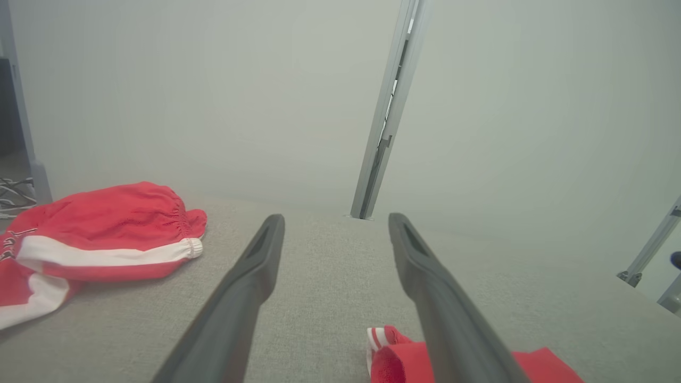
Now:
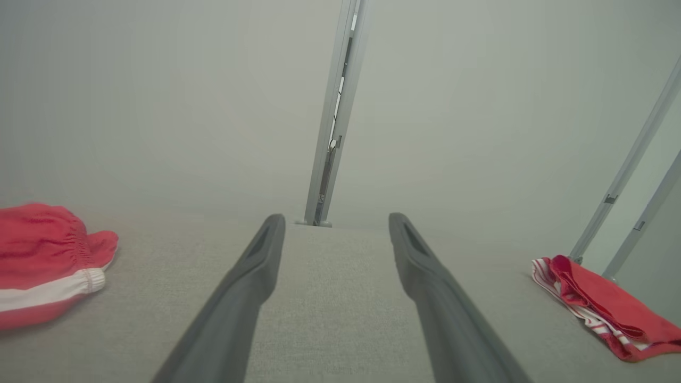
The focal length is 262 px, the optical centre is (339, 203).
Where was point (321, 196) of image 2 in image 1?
[368, 192]
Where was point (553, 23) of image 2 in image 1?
[619, 23]
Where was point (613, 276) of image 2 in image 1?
[676, 297]
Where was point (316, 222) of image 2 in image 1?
[362, 216]
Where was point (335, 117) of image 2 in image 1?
[386, 118]
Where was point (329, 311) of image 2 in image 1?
[388, 293]
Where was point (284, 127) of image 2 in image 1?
[338, 126]
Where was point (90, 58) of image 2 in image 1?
[172, 61]
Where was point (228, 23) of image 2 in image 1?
[293, 29]
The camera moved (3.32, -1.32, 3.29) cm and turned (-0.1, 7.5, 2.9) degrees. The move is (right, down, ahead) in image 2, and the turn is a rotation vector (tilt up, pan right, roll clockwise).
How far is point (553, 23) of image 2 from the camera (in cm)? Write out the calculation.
Match in image 1: (619, 23)
Lens distortion: too large to triangulate
Depth ≈ 65.4 cm
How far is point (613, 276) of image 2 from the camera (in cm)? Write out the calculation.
Match in image 1: (676, 297)
Lens distortion: too large to triangulate
Depth ≈ 88.8 cm
